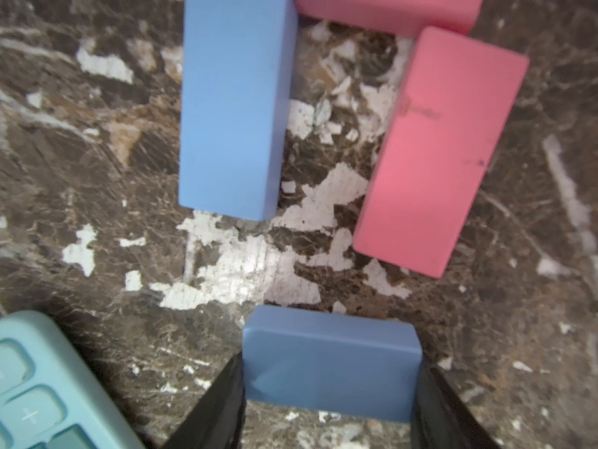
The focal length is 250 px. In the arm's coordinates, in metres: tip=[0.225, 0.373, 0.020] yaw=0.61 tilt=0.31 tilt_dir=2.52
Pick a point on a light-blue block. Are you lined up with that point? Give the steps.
Light-blue block: at (330, 362)
Spot straight below the gripper: (327, 368)
Gap right in the image ≈ 0.002 m
Gap up in the image ≈ 0.010 m
Image right, in the arm's axes = (cos(yaw), sin(yaw)) = (cos(0.61), sin(0.61)) = (0.820, 0.573)
Image up, in the arm's axes = (-sin(yaw), cos(yaw)) = (-0.573, 0.820)
Move = gap right · image right + gap up · image up = 0.002 · (0.820, 0.573) + 0.010 · (-0.573, 0.820) = (-0.004, 0.009) m
Target = tip + move = (0.225, 0.373) + (-0.004, 0.009) = (0.221, 0.382) m
Length of the move = √((-0.004)² + 0.009²) = 0.010 m
Lined up (within 0.02 m)? 0.010 < 0.02, so yes
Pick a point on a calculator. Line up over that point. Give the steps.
Calculator: at (41, 404)
Spot straight below the gripper: (327, 368)
Gap right in the image ≈ -0.121 m
Gap up in the image ≈ -0.021 m
Image right, in the arm's axes = (cos(yaw), sin(yaw)) = (cos(0.61), sin(0.61)) = (0.820, 0.573)
Image up, in the arm's axes = (-sin(yaw), cos(yaw)) = (-0.573, 0.820)
Move = gap right · image right + gap up · image up = -0.121 · (0.820, 0.573) + (-0.021) · (-0.573, 0.820) = (-0.087, -0.087) m
Target = tip + move = (0.225, 0.373) + (-0.087, -0.087) = (0.138, 0.286) m
Length of the move = √((-0.087)² + (-0.087)²) = 0.123 m
Lined up already (within 0.02 m)? 0.123 ≥ 0.02, so no
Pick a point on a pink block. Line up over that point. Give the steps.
Pink block: at (464, 77)
Spot straight below the gripper: (327, 368)
Gap right in the image ≈ 0.037 m
Gap up in the image ≈ 0.091 m
Image right, in the arm's axes = (cos(yaw), sin(yaw)) = (cos(0.61), sin(0.61)) = (0.820, 0.573)
Image up, in the arm's axes = (-sin(yaw), cos(yaw)) = (-0.573, 0.820)
Move = gap right · image right + gap up · image up = 0.037 · (0.820, 0.573) + 0.091 · (-0.573, 0.820) = (-0.022, 0.096) m
Target = tip + move = (0.225, 0.373) + (-0.022, 0.096) = (0.203, 0.469) m
Length of the move = √((-0.022)² + 0.096²) = 0.098 m
Lined up already (within 0.02 m)? 0.098 ≥ 0.02, so no
